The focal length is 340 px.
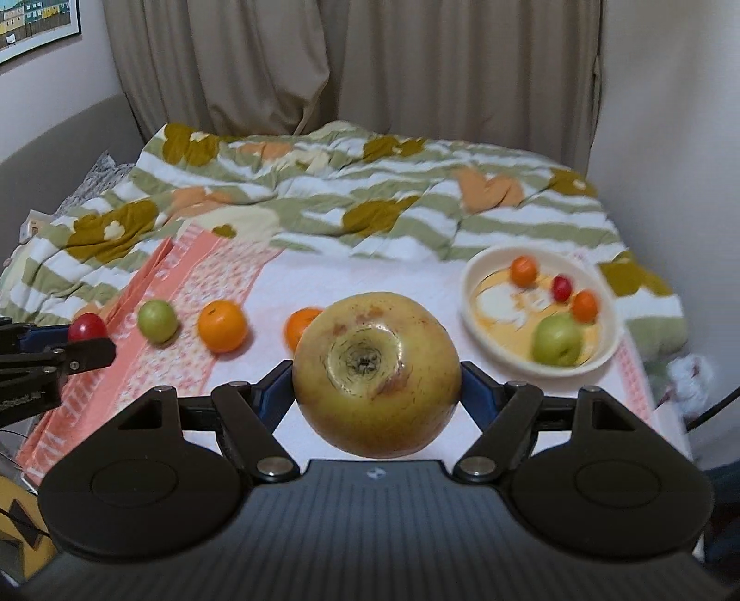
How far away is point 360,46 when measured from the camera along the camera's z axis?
112.3cm

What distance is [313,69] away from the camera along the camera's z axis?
111.6 centimetres

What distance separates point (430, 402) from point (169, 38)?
1736mm

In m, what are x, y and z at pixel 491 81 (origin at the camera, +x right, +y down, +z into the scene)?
(0.475, -0.822, 1.171)

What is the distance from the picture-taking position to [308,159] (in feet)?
3.584

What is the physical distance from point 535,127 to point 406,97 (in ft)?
1.908

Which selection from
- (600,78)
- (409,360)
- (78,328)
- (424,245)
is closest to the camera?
(409,360)

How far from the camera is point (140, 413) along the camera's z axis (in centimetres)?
7.0

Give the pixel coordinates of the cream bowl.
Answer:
(477, 319)

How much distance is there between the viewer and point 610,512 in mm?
37

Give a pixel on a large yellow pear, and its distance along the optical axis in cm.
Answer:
(377,380), 10.4 cm

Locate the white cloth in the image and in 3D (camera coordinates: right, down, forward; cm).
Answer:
(379,282), at (0.7, -0.3, 42.5)

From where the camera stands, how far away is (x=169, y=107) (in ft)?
4.162

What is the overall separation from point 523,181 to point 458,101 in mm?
541

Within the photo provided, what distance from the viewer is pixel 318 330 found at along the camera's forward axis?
0.385 ft

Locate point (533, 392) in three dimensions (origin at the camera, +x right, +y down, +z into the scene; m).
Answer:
(0.045, 0.031, 0.088)

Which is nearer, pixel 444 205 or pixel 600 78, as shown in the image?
pixel 444 205

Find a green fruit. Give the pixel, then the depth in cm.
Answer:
(157, 320), 33.8 cm

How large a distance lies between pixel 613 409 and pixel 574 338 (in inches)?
10.00

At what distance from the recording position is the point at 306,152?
3.693 ft

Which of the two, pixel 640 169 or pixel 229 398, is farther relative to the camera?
pixel 640 169
